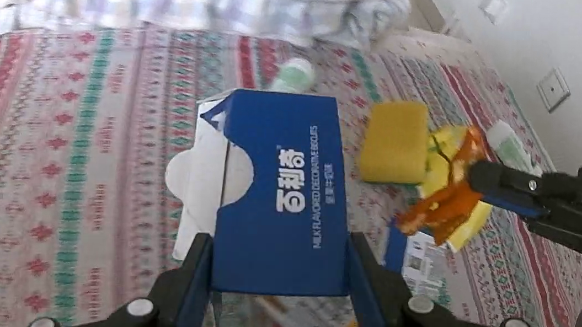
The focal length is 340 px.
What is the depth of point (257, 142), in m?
0.14
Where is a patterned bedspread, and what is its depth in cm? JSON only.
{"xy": [60, 219], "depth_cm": 22.3}
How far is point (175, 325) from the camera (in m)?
0.07
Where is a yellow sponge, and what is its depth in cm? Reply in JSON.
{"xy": [395, 147], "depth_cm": 29.6}
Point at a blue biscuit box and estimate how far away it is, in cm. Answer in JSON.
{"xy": [281, 239], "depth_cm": 11.7}
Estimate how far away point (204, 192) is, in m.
0.13
